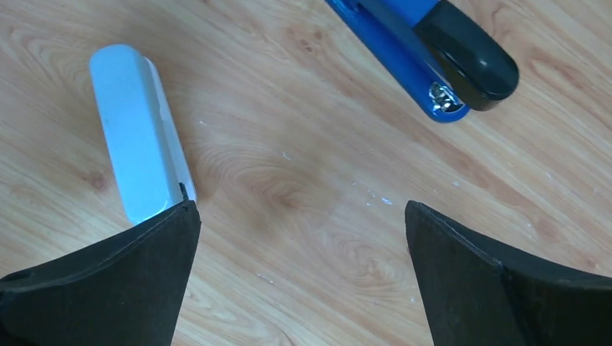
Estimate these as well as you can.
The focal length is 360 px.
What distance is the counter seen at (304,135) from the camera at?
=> 247 mm
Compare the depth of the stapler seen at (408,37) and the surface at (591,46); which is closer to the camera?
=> the stapler seen at (408,37)
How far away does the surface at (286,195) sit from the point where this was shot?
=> 250 mm
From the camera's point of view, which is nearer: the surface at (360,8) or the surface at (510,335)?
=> the surface at (510,335)
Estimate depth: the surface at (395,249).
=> 263 mm
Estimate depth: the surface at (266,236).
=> 251 mm
